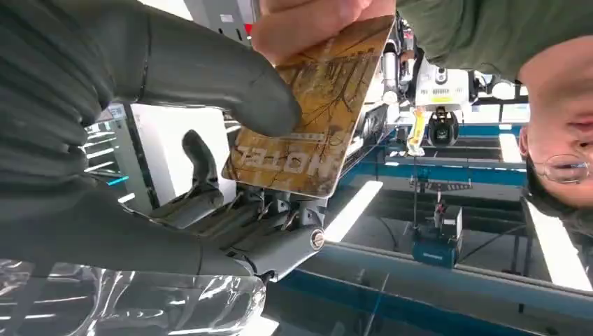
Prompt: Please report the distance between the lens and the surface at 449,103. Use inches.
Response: 69.5

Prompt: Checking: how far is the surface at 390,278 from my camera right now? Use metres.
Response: 2.352

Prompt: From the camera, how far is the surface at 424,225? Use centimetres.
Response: 215.6

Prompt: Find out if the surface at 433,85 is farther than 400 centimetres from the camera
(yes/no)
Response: no

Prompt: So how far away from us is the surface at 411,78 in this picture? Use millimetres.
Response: 1904

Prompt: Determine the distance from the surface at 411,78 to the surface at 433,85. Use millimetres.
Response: 173

